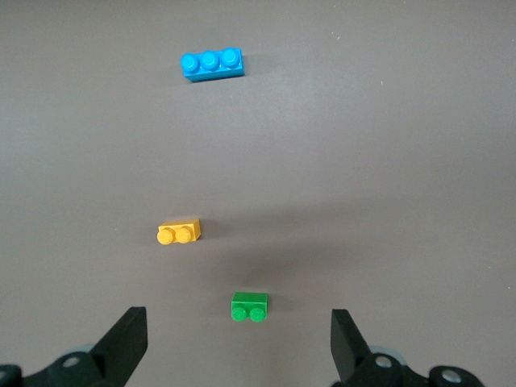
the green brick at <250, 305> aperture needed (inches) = 2.4
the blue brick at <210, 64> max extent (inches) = 3.8
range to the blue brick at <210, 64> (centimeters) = 47.7
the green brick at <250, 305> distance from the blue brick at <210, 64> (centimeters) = 40.4
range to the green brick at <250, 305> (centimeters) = 54.7
